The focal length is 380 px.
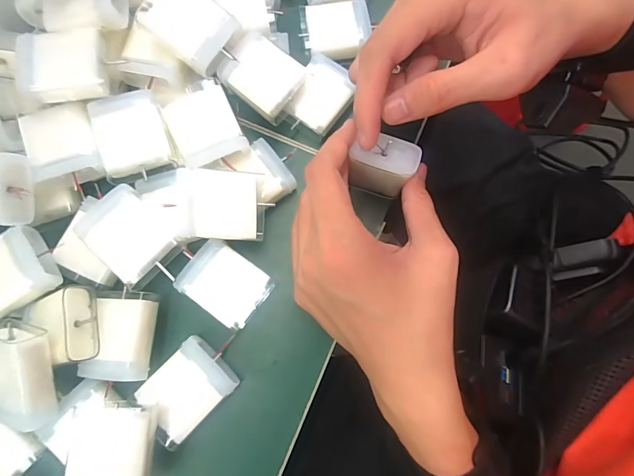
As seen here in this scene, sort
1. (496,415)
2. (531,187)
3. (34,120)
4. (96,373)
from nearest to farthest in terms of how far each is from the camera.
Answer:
1. (96,373)
2. (34,120)
3. (496,415)
4. (531,187)

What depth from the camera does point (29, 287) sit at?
0.21 meters

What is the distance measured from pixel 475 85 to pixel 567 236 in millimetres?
287

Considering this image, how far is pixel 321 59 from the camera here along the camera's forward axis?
0.27 meters

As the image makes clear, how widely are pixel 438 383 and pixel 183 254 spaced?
0.17 m

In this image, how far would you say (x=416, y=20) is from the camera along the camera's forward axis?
0.592ft

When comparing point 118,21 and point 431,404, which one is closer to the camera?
point 431,404

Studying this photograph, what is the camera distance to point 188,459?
0.23 meters

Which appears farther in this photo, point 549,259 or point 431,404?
point 549,259

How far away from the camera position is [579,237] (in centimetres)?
39.2

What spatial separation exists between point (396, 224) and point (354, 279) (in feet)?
0.28

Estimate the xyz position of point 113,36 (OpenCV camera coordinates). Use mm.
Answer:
(-130, -129, 244)

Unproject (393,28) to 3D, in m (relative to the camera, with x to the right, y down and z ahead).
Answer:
(0.037, -0.100, 0.181)

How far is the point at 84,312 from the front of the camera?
220mm

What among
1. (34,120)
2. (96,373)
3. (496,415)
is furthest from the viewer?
(496,415)

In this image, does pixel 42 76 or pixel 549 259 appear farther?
pixel 549 259

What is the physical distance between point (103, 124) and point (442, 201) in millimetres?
328

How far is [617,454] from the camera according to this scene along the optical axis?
259 millimetres

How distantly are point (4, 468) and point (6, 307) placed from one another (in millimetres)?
91

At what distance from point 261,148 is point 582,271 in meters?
0.31

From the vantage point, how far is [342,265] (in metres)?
0.19

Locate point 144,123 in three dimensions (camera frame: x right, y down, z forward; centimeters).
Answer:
(-10.8, -7.2, 23.8)

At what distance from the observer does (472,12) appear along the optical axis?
18.4 cm
